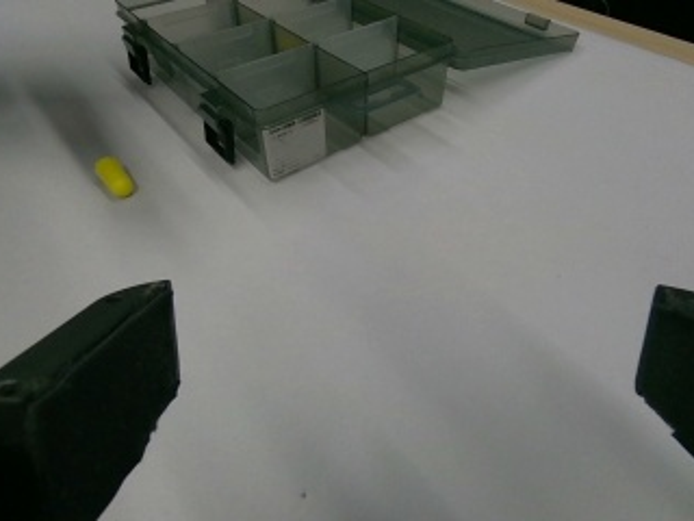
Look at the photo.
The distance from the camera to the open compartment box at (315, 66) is two hundred seventy-four millimetres.
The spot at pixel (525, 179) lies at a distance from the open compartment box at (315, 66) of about one hundred thirty-six millimetres.
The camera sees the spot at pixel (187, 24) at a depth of three hundred fourteen millimetres.
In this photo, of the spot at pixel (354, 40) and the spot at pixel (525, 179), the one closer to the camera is the spot at pixel (525, 179).
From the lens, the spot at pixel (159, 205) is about two hundred forty-one millimetres away.
